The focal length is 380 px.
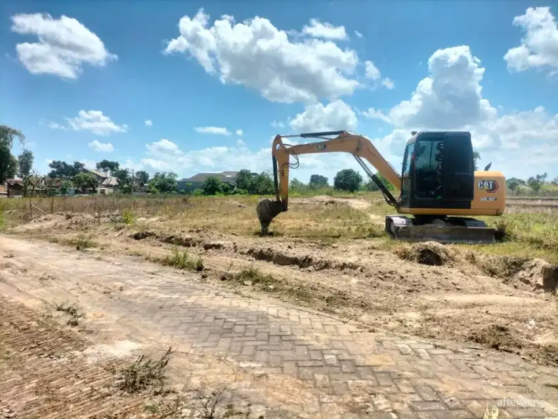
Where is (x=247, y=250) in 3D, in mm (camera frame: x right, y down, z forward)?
(-828, 1067, 9859)

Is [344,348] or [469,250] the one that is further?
[469,250]

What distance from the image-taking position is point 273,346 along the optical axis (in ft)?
14.7

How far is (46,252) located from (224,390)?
9.56 m

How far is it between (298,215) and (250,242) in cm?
999

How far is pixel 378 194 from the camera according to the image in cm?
4409

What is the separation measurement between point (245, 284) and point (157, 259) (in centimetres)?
320

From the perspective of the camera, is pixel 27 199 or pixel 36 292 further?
pixel 27 199

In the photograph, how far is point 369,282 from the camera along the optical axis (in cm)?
699

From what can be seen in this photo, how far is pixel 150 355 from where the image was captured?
13.9 feet

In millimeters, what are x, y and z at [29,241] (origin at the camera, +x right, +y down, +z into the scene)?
(-8728, 1115, 13281)

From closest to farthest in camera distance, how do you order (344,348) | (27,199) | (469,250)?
(344,348) < (469,250) < (27,199)

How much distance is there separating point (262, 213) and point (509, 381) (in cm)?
972

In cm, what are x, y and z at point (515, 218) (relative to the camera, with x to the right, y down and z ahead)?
(940, 35, 1510)

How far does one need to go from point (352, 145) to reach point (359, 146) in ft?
0.73

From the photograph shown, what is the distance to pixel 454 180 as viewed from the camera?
1093 centimetres

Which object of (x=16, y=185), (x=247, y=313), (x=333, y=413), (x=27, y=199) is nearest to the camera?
(x=333, y=413)

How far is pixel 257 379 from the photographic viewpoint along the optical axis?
3.73 meters

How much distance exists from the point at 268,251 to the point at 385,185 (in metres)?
7.03

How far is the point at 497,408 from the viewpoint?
3223 mm

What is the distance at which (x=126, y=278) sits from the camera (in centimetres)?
782

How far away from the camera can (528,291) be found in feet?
22.9

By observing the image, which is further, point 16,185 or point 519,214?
point 16,185
